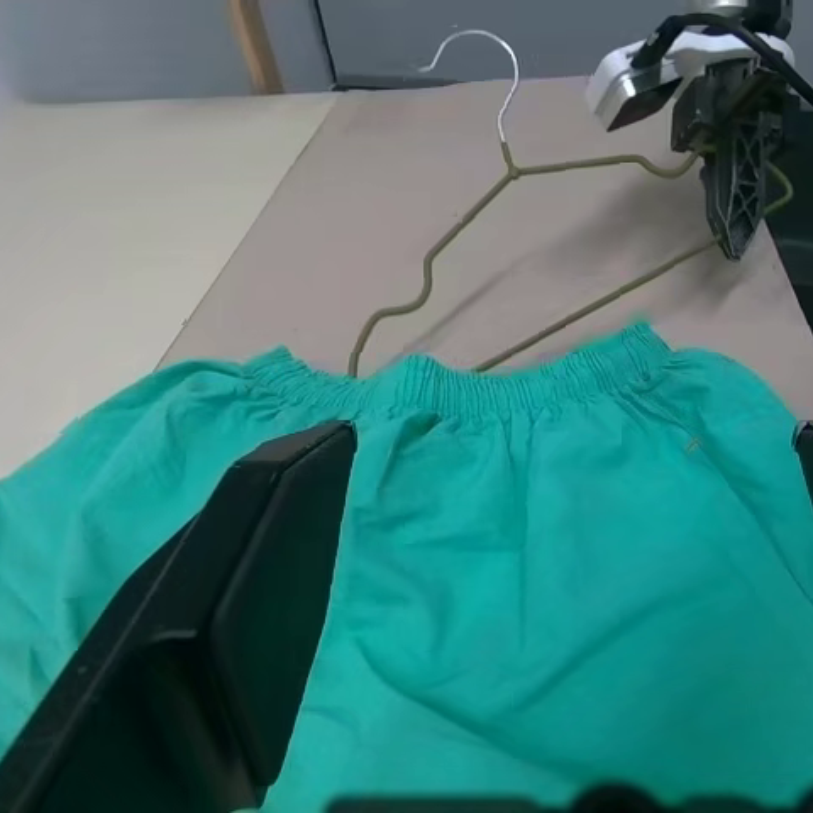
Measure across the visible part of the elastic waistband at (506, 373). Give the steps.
Physical size: about 19.7 cm
Edge pixels: (273, 390), (665, 362)
Size in the image = sqrt((665 - 273)^2 + (390 - 362)^2) = 393 px
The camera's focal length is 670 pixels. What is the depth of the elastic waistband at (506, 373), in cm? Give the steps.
Depth = focal length * physical size / size in the image = 670 * 19.7 / 393 = 33.6 cm
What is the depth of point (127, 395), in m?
0.33
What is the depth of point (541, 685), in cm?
23.2
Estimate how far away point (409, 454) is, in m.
0.30
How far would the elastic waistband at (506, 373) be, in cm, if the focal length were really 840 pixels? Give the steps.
Depth = focal length * physical size / size in the image = 840 * 19.7 / 393 = 42.1 cm
